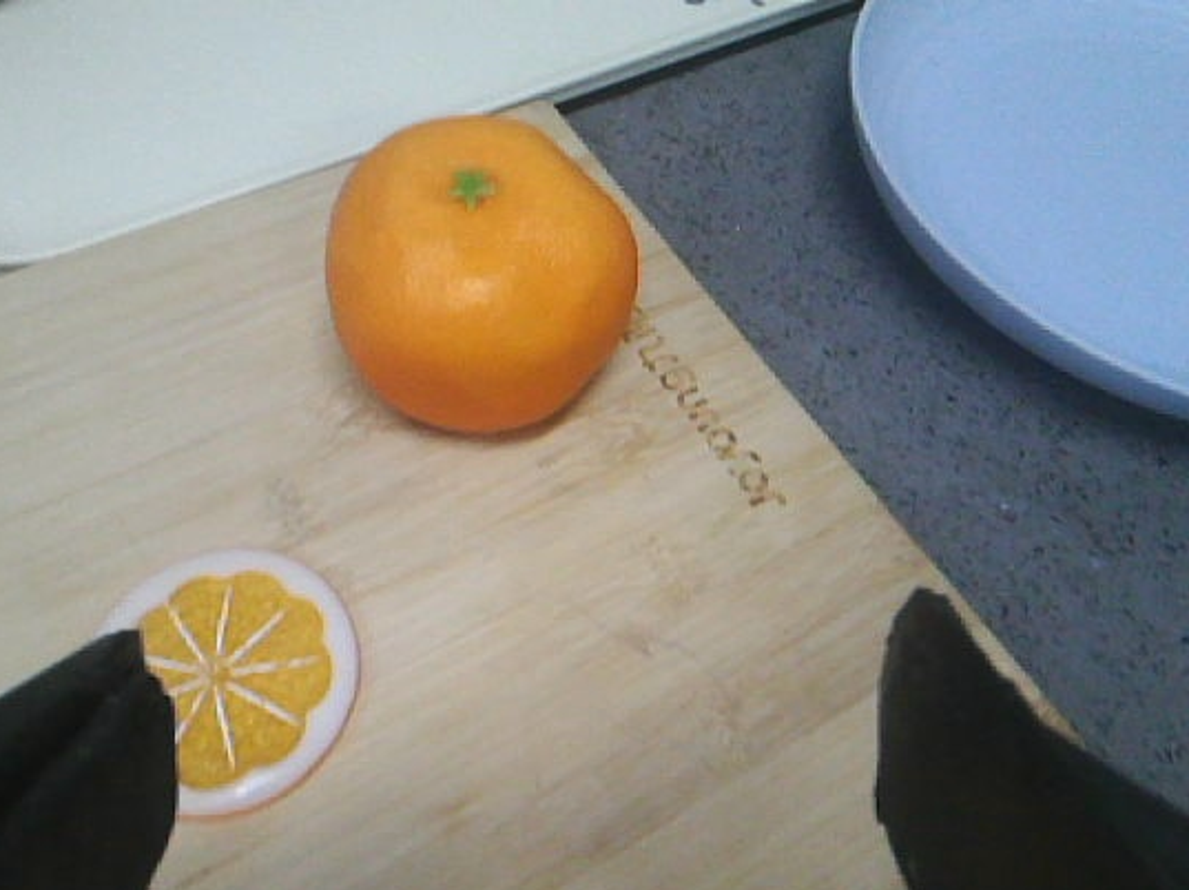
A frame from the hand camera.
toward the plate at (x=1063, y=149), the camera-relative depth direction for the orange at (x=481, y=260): farther
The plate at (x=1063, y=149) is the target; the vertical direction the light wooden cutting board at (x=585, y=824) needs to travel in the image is up.
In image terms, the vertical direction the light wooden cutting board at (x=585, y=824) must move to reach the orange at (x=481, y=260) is up.
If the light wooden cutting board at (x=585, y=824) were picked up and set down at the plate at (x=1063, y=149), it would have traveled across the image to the right.
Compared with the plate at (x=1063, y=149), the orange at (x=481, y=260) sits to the left in the photo.
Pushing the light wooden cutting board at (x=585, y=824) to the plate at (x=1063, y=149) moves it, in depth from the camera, farther
